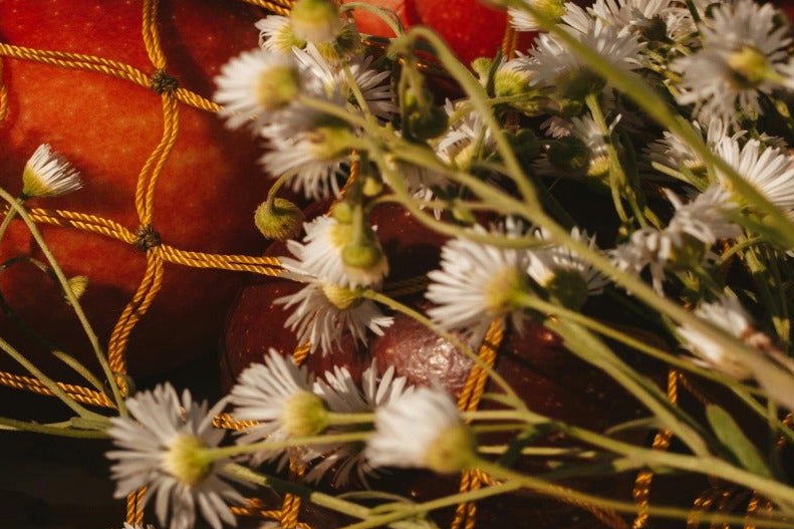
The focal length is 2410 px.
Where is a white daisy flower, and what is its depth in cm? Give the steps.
Position in the image: (174, 458)
Edges: (134, 391), (214, 528)
Size in pixels = sqrt((214 - 134)**2 + (528 - 391)**2) = 159 px
Real size ~ 1.9 cm
Depth = focal length * real size / size in pixels = 2410 * 1.9 / 159 = 28.8 cm
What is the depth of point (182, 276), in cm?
37.4
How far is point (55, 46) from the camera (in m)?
0.377
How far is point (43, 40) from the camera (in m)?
0.378
